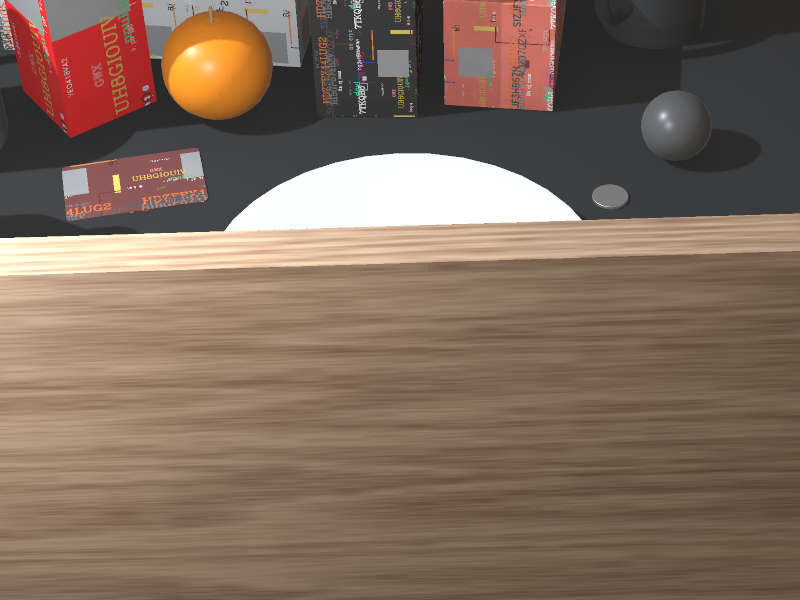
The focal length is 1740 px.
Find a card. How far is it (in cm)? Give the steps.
Location: (133, 184)
Endpoints: (64, 194), (203, 174)
Size in pixels = sqrt((203 - 64)**2 + (194 - 174)**2) = 140 px
True size ~ 8.5 cm
Distance from the camera = focal length * true size / size in pixels = 1740 * 8.5 / 140 = 105.6 cm
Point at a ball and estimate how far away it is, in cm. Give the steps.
Location: (676, 125)
Endpoints: (641, 126), (711, 126)
Size in pixels = 711 - 641 = 70 px
True size ~ 4.2 cm
Distance from the camera = focal length * true size / size in pixels = 1740 * 4.2 / 70 = 104.4 cm
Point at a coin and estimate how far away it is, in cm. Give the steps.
Location: (610, 196)
Endpoints: (592, 196), (627, 196)
Size in pixels = 627 - 592 = 35 px
True size ~ 2.1 cm
Distance from the camera = focal length * true size / size in pixels = 1740 * 2.1 / 35 = 104.4 cm
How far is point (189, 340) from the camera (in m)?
0.63
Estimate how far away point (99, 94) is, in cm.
110.5
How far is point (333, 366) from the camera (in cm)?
63.6
